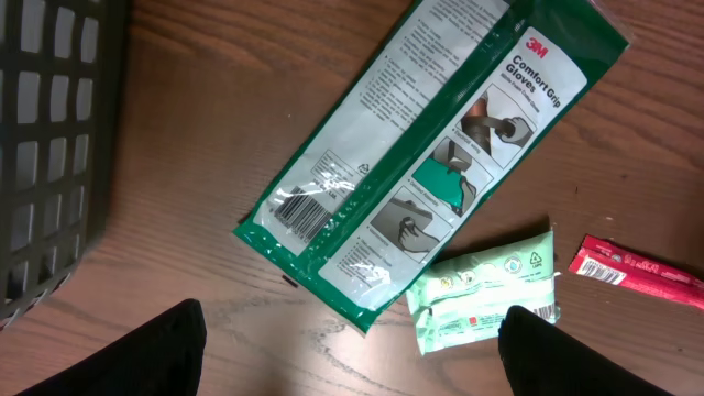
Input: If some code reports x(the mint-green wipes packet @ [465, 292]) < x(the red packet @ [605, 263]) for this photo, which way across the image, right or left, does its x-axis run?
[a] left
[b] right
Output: b
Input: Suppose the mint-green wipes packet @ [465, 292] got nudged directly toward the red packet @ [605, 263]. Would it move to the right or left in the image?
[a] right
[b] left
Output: a
